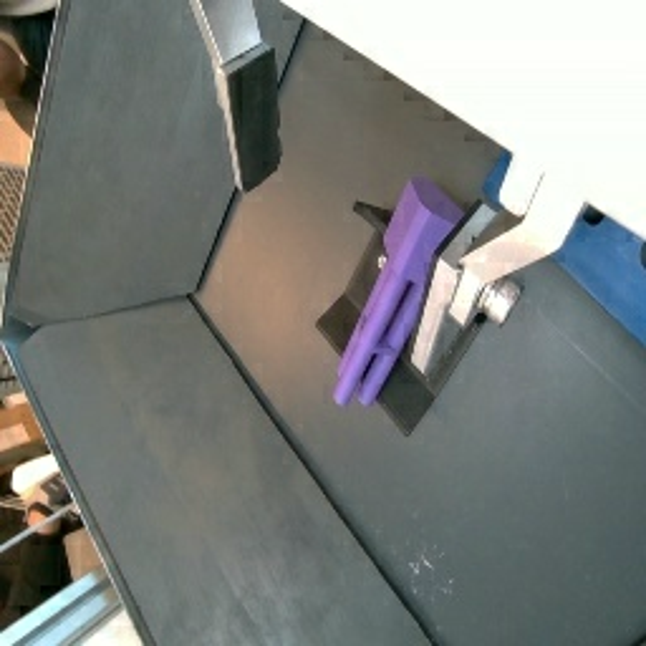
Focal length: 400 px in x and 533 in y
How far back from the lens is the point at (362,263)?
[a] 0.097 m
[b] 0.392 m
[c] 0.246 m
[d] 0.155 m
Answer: [b] 0.392 m
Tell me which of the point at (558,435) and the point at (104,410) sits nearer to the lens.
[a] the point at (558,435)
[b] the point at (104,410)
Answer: [a] the point at (558,435)
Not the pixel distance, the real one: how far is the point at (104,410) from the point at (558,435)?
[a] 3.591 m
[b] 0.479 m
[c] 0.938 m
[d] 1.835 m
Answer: [b] 0.479 m
